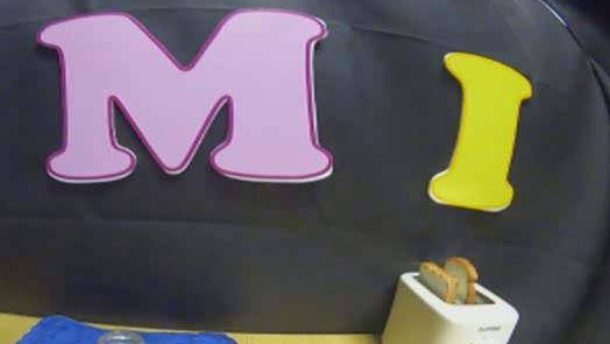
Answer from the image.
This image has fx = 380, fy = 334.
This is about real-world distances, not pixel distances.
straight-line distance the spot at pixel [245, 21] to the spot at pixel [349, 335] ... 61.7 centimetres.
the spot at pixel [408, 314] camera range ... 56.9 centimetres.
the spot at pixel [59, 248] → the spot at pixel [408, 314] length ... 57.0 centimetres.
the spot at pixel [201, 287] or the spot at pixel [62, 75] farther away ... The spot at pixel [201, 287].
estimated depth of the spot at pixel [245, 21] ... 55.4 centimetres.
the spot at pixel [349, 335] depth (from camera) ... 65.5 centimetres.
